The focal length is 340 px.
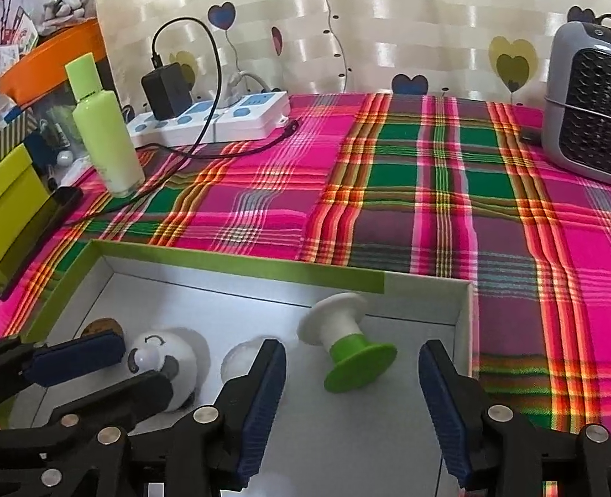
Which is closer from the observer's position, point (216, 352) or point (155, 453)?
point (155, 453)

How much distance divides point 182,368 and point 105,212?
0.23m

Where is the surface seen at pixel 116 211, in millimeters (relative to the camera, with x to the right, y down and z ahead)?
(-189, -38, 301)

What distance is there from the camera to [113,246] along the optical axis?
202mm

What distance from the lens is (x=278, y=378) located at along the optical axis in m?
0.10

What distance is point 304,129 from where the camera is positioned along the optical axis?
0.34m

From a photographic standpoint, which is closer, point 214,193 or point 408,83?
point 214,193

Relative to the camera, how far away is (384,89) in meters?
0.38

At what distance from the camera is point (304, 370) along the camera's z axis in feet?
0.50

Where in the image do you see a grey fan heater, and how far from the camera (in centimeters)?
[608, 107], 16.1 centimeters

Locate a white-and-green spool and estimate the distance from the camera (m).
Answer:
(346, 340), 0.129 m

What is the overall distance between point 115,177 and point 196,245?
150mm

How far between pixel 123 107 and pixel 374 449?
598 millimetres

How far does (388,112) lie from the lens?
0.34 metres

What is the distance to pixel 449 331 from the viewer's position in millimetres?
148

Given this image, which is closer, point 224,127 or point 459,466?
point 459,466

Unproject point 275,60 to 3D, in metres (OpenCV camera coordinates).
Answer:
(-0.049, -0.261, 0.422)

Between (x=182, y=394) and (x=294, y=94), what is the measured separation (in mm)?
411

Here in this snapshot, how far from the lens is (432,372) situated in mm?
94
